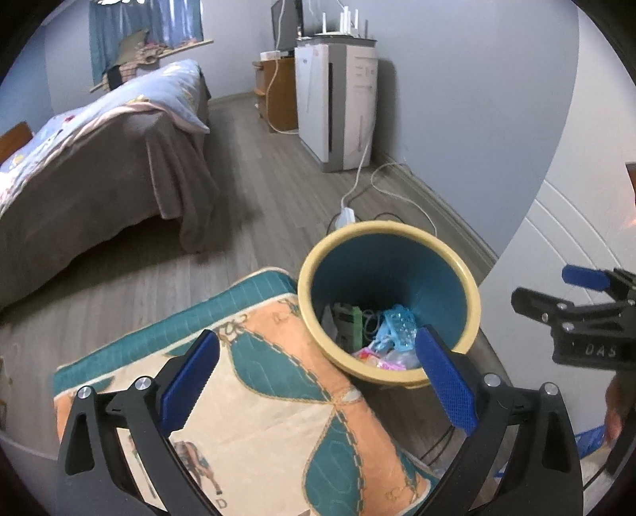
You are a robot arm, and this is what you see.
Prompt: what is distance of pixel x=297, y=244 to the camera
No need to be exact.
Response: 73 cm

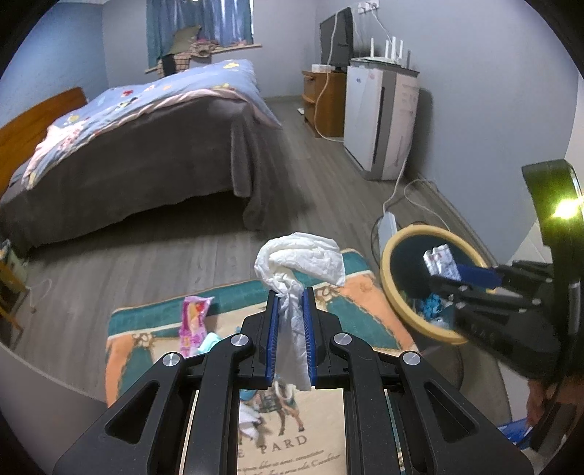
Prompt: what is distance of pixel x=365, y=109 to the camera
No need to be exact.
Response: 88 cm

